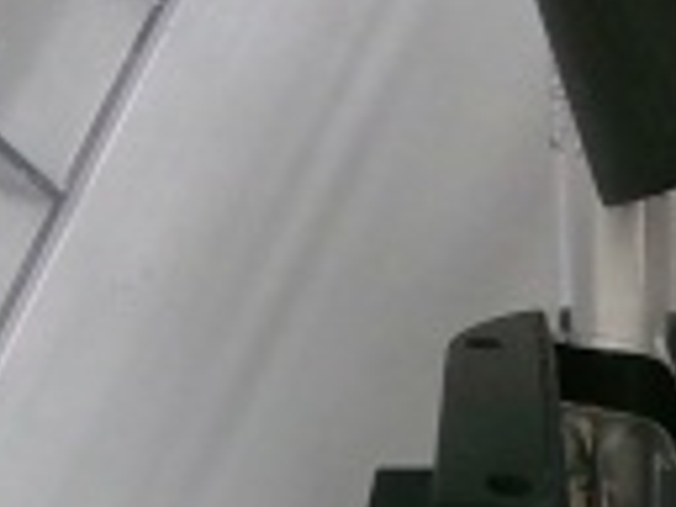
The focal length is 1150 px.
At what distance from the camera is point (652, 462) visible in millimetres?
103

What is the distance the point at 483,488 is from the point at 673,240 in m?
0.037

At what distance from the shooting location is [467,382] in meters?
0.098

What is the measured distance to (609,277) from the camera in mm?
104

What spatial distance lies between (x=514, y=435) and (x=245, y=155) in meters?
0.120

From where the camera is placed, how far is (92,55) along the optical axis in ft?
0.700

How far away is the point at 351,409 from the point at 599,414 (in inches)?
3.17

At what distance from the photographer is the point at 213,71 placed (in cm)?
20.8

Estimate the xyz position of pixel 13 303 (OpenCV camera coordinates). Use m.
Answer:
(-0.052, 0.009, 0.199)

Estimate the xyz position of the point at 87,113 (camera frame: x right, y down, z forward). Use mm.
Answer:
(-41, -23, 209)

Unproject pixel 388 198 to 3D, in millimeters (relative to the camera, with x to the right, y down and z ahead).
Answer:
(9, -9, 192)

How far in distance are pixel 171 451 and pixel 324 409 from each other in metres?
0.025

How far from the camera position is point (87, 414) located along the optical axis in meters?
0.191

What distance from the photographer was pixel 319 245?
0.192 m

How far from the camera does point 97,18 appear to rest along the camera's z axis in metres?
0.216

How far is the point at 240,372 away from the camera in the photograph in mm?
188
